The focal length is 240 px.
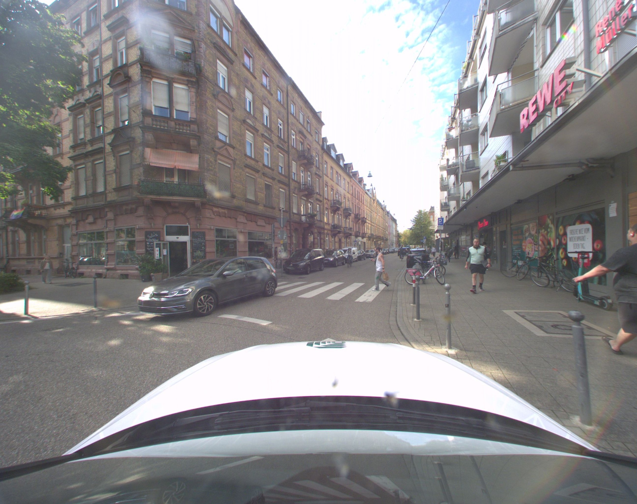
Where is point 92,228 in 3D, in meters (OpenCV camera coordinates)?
(-14.96, -1.44, 15.48)

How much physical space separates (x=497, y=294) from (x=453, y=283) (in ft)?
9.19

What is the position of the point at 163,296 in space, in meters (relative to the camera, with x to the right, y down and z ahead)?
(-3.67, 1.03, 5.48)

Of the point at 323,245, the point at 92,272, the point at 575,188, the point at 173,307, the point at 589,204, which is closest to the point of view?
the point at 173,307

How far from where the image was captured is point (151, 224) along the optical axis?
13319mm

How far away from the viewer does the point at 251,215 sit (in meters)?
18.6

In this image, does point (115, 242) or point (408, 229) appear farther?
point (408, 229)

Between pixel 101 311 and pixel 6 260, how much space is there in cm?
2473

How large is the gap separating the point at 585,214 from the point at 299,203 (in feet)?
72.6

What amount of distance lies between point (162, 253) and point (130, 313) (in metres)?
8.07

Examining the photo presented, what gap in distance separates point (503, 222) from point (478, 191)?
5177 millimetres

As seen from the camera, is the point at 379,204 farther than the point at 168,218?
Yes

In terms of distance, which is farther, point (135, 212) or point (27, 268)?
point (27, 268)

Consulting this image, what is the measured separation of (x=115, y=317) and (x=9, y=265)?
2557cm

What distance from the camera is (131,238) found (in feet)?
44.5

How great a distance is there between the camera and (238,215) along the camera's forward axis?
1708cm

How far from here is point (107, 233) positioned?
1451 centimetres

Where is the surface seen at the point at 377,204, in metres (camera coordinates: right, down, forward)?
(17.51, -14.56, 76.57)

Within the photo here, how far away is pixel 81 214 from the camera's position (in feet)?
51.9

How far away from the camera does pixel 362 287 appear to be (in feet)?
32.5

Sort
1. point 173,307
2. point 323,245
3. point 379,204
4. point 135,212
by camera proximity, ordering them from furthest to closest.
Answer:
point 379,204 → point 323,245 → point 135,212 → point 173,307

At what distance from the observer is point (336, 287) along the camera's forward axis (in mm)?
10009

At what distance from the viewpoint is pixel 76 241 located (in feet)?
52.9
